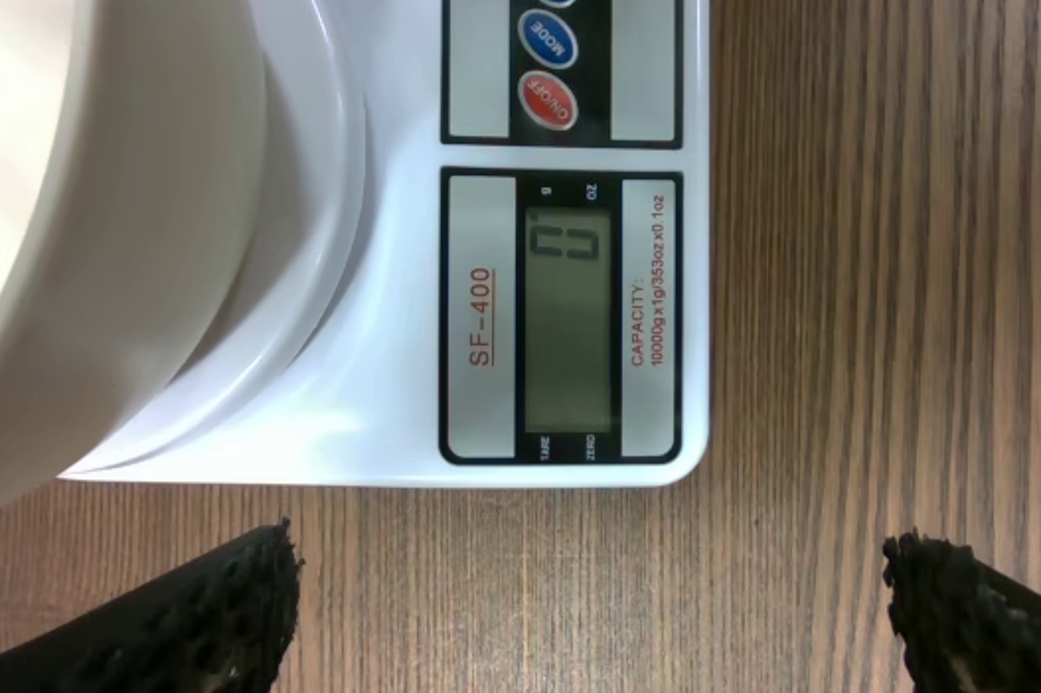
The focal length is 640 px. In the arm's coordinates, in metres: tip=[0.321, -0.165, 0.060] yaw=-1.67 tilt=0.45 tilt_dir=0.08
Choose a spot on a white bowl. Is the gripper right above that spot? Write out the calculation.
White bowl: at (141, 226)
Where the gripper would land: (627, 481)
Error right in the image ≈ -0.057 m
Error up in the image ≈ 0.048 m
Image right, in the arm's axes = (cos(yaw), sin(yaw)) = (cos(-1.67), sin(-1.67)) = (-0.099, -0.995)
Image up, in the arm's axes = (-sin(yaw), cos(yaw)) = (0.995, -0.099)
Move = error right × image right + error up × image up = -0.057 × (-0.099, -0.995) + 0.048 × (0.995, -0.099) = (0.053, 0.052) m
New position = tip + move = (0.321, -0.165) + (0.053, 0.052) = (0.374, -0.113) m
Distance to move = √(0.053² + 0.052²) = 0.074 m
Lined up (within 0.02 m)? 0.074 ≥ 0.02, so no
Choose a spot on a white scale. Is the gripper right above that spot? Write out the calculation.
White scale: at (457, 344)
Where the gripper would land: (627, 481)
Error right in the image ≈ -0.039 m
Error up in the image ≈ 0.031 m
Image right, in the arm's axes = (cos(yaw), sin(yaw)) = (cos(-1.67), sin(-1.67)) = (-0.099, -0.995)
Image up, in the arm's axes = (-sin(yaw), cos(yaw)) = (0.995, -0.099)
Move = error right × image right + error up × image up = -0.039 × (-0.099, -0.995) + 0.031 × (0.995, -0.099) = (0.035, 0.036) m
New position = tip + move = (0.321, -0.165) + (0.035, 0.036) = (0.356, -0.129) m
Distance to move = √(0.035² + 0.036²) = 0.050 m
Lined up (within 0.02 m)? 0.050 ≥ 0.02, so no
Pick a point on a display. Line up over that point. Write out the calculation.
Display: at (565, 231)
Where the gripper would land: (627, 481)
Error right in the image ≈ -0.015 m
Error up in the image ≈ 0.058 m
Image right, in the arm's axes = (cos(yaw), sin(yaw)) = (cos(-1.67), sin(-1.67)) = (-0.099, -0.995)
Image up, in the arm's axes = (-sin(yaw), cos(yaw)) = (0.995, -0.099)
Move = error right × image right + error up × image up = -0.015 × (-0.099, -0.995) + 0.058 × (0.995, -0.099) = (0.059, 0.009) m
New position = tip + move = (0.321, -0.165) + (0.059, 0.009) = (0.380, -0.156) m
Distance to move = √(0.059² + 0.009²) = 0.060 m
Lined up to begin with (within 0.02 m)? 0.060 ≥ 0.02, so no
